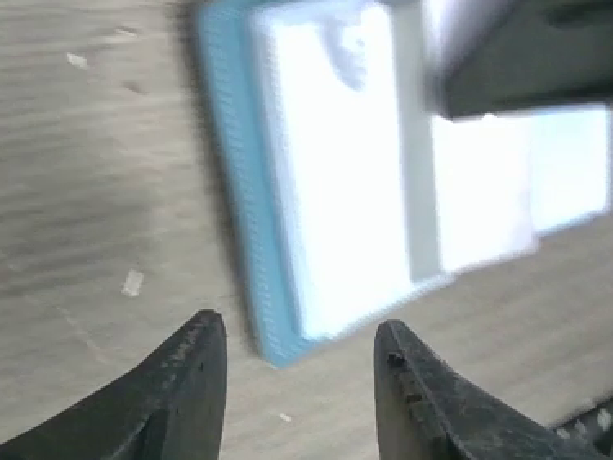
Q1. Depth of the spot at pixel [419, 169] from the viewer? Roughly is fine. Don't use digits.
A1. twenty-one centimetres

Q2. What's the distance from my viewpoint to the spot at pixel [280, 431]? Roughly is fine. Don't use digits.
A2. twenty-three centimetres

Q3. Depth-wise, how much farther is the spot at pixel [474, 364] than the spot at pixel [339, 244]? Roughly is fine. Don't use digits.
A3. seven centimetres

Q4. How far into the scene is the spot at pixel [541, 305], counting from the camera? Roughly is fine. Don't use digits.
A4. twenty-nine centimetres

Q5. What's the distance between the spot at pixel [362, 210] and the spot at pixel [419, 169]? Roughly is fine. Don't use digits.
A5. two centimetres

Q6. Does the camera see the spot at pixel [58, 162] at a greater distance than the spot at pixel [362, 210]?
A6. no

Q7. How far is the spot at pixel [58, 162] located from the spot at pixel [339, 244]? Roughly is fine. Don't use digits.
A7. eight centimetres

